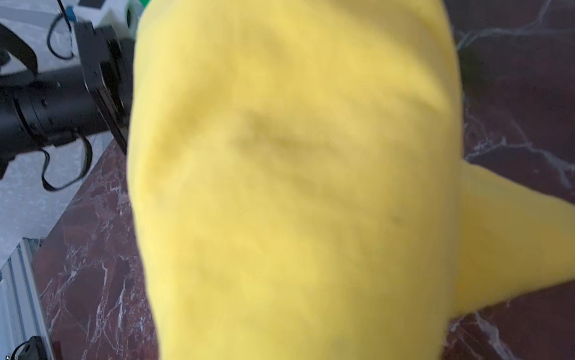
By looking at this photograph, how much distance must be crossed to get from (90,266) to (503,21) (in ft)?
1.872

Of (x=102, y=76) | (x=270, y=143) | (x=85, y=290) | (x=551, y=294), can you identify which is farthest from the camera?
(x=85, y=290)

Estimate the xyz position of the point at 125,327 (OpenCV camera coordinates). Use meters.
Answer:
(-0.198, 0.168, 0.381)

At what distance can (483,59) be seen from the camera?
0.939ft

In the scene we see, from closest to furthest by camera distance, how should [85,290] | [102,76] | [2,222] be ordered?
[102,76], [85,290], [2,222]

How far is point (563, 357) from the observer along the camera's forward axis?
20.0cm

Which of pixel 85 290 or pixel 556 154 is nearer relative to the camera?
pixel 556 154

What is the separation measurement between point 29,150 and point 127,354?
0.241 metres

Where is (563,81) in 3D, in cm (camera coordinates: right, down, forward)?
(21.2, -7.1, 25.1)

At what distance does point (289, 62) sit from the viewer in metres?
0.061

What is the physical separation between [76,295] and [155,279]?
1.637 ft

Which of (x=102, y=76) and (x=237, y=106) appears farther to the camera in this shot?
(x=102, y=76)

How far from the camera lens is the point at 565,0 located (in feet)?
0.889

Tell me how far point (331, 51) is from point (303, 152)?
21mm

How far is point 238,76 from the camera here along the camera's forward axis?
0.197ft

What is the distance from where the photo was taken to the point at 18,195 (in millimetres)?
558

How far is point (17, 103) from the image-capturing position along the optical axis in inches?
9.30

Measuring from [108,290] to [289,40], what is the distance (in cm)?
46.4

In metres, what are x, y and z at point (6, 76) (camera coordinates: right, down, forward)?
(-0.220, -0.076, 0.240)

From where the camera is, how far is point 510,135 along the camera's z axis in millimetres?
256

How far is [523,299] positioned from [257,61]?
24.5 cm

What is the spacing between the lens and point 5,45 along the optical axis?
0.216 meters

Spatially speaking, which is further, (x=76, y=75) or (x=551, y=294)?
(x=76, y=75)
